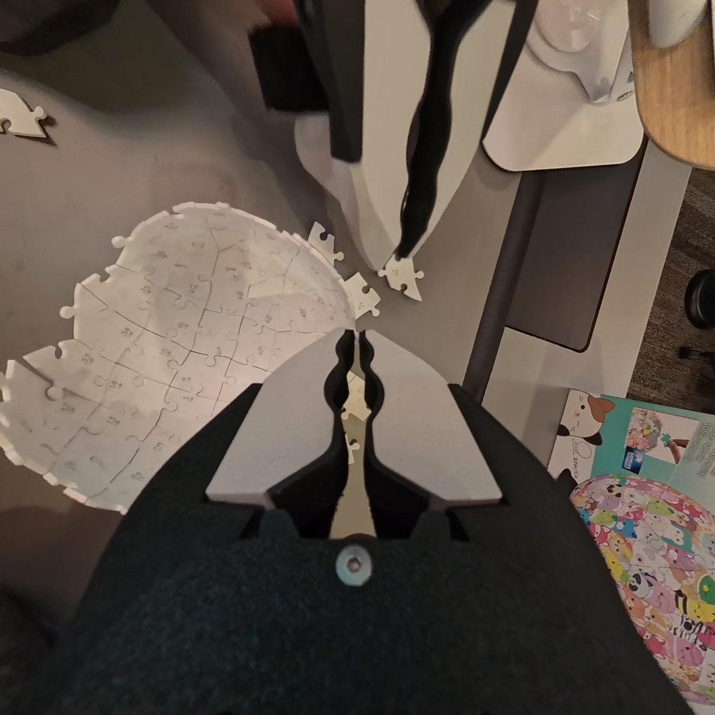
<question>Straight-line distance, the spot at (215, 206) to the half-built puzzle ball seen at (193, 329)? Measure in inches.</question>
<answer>3.1 inches.</answer>
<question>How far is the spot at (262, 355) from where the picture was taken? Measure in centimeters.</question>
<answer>19.5 centimeters.</answer>
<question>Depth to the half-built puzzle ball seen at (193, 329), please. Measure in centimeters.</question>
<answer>18.1 centimeters.</answer>
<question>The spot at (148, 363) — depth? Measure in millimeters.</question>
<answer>169 millimeters.</answer>
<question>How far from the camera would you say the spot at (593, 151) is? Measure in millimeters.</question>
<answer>259 millimeters.</answer>
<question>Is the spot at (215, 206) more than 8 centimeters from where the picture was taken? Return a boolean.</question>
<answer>True</answer>
